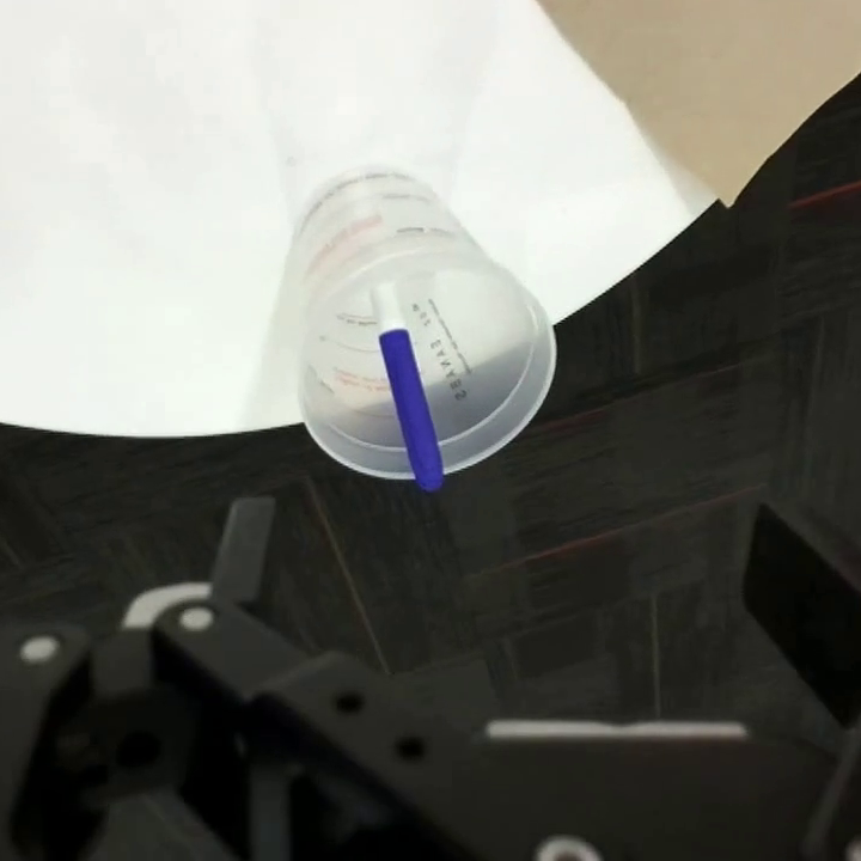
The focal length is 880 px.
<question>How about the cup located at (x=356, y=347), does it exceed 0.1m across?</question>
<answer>No.</answer>
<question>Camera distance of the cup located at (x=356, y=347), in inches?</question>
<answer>13.0in.</answer>
